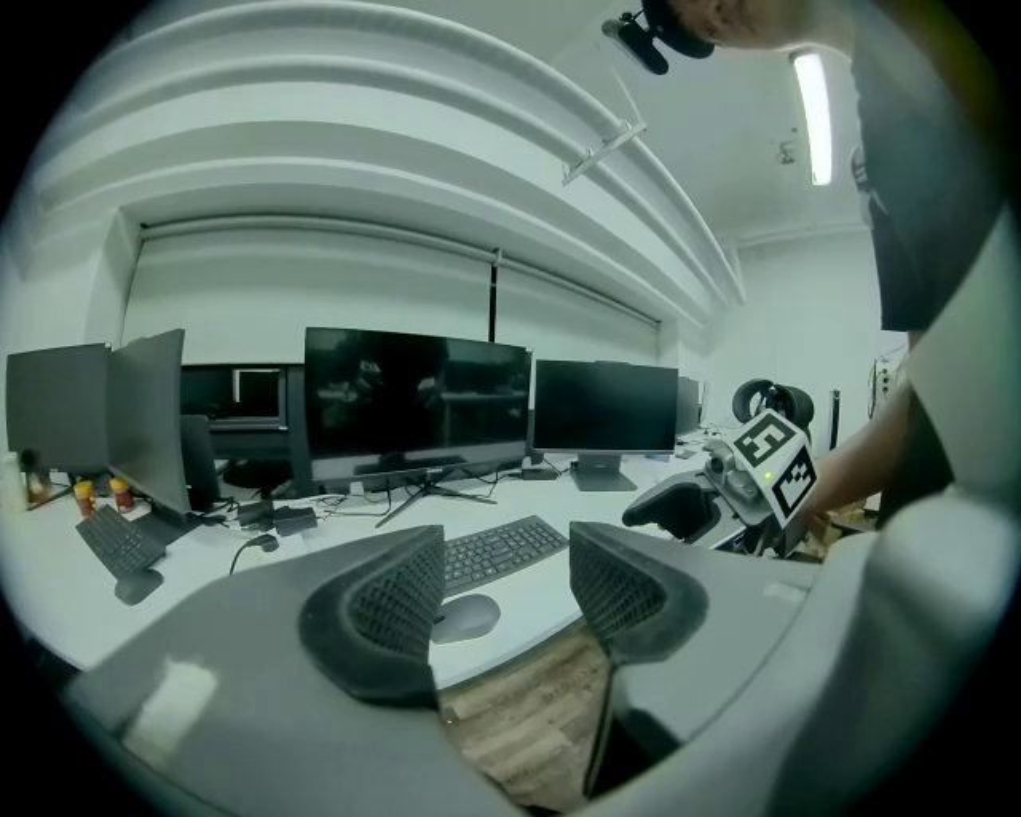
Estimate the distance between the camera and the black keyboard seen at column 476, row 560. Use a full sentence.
The black keyboard seen at column 476, row 560 lies at roughly 40.5 cm from the camera.
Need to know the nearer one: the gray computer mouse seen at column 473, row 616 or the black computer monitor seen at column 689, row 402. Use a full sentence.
Of the two, the gray computer mouse seen at column 473, row 616 and the black computer monitor seen at column 689, row 402, the one nearest the camera is the gray computer mouse.
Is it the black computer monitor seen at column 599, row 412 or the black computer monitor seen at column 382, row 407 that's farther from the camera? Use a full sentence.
In terms of distance to the camera, between the black computer monitor seen at column 599, row 412 and the black computer monitor seen at column 382, row 407 the larger belongs to the black computer monitor seen at column 599, row 412.
